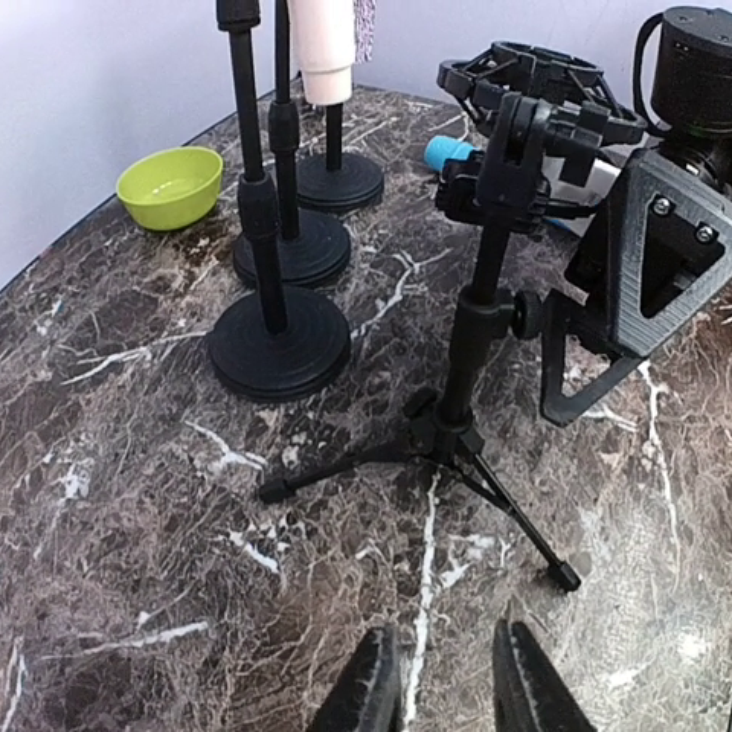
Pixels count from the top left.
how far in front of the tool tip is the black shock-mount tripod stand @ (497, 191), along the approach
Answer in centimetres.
The black shock-mount tripod stand @ (497, 191) is 12.7 cm ahead.

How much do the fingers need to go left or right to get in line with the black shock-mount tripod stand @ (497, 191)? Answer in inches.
That's 0.7 in to the right.

